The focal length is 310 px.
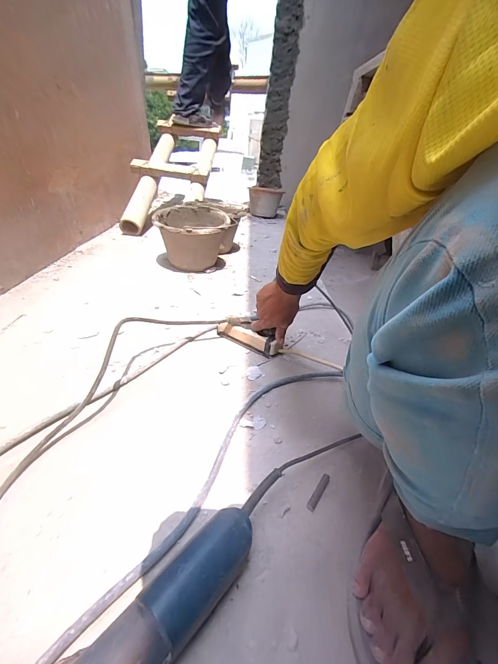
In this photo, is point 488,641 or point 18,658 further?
point 488,641

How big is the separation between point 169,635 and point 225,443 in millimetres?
227

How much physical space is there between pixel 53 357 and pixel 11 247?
1.303ft

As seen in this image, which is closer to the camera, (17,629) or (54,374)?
(17,629)

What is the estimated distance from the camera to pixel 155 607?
249mm

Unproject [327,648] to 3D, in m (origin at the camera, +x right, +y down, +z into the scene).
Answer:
(0.072, 0.290, 0.282)

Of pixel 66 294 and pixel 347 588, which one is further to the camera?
pixel 66 294

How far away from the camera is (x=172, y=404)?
1.692ft

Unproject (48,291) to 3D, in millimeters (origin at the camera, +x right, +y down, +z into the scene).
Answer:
(-517, -104, 792)

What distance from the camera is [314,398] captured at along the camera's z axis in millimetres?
563

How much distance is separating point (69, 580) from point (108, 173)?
134.9 cm

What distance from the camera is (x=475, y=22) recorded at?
0.10 meters

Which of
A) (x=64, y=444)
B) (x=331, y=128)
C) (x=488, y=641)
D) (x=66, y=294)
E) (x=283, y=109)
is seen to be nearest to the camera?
(x=488, y=641)

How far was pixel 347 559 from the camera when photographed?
13.67 inches

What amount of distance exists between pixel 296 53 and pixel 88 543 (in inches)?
83.96

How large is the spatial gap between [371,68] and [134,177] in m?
1.12

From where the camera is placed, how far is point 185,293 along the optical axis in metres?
0.86

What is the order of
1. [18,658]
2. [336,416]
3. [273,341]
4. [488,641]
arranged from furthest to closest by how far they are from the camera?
[273,341], [336,416], [488,641], [18,658]

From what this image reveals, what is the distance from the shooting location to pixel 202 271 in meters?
1.00

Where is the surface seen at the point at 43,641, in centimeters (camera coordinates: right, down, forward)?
(-18.0, 27.1, 26.9)

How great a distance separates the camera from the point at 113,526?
1.182 feet

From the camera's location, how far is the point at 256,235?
1.43 meters

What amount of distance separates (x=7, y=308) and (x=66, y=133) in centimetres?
63.4
